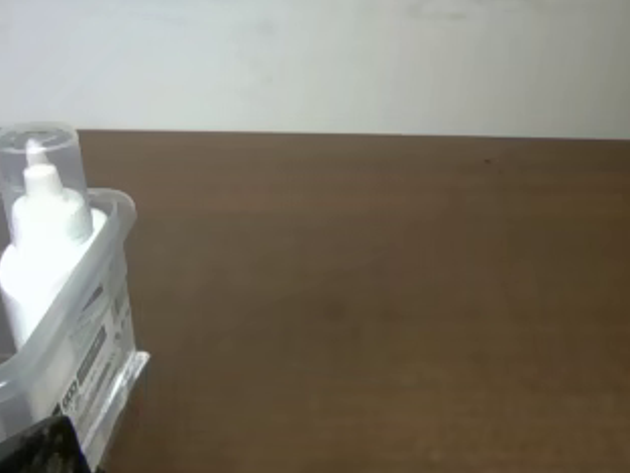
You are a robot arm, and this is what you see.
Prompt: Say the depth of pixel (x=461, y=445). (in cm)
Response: About 30.2 cm

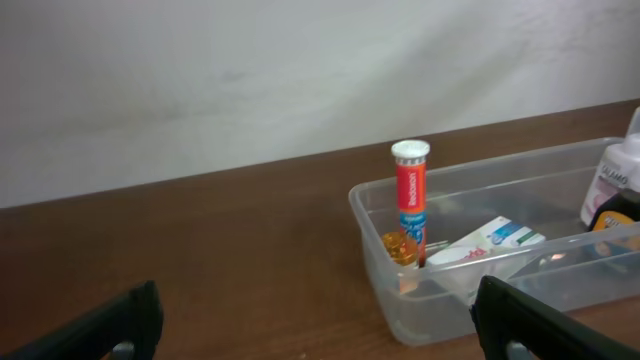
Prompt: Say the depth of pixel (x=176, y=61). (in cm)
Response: About 53.6 cm

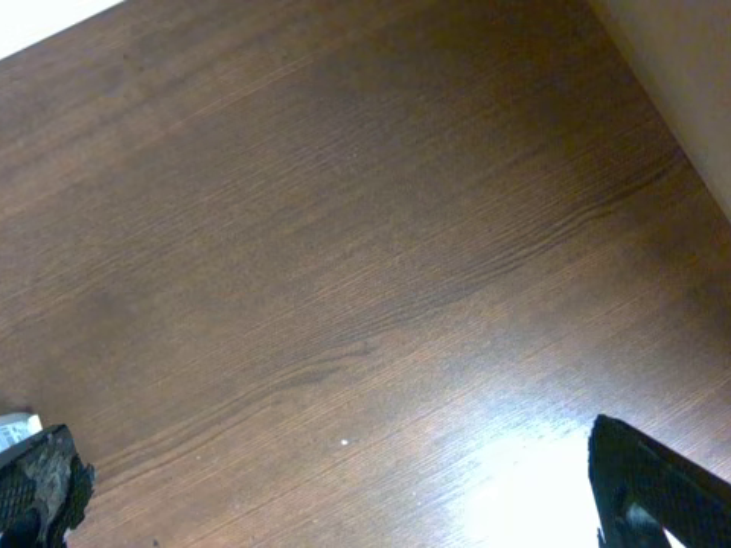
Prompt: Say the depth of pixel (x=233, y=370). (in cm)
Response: About 44.0 cm

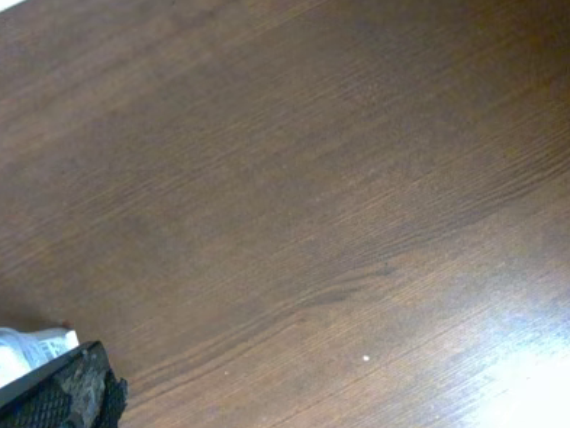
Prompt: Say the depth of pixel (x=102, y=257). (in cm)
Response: About 47.5 cm

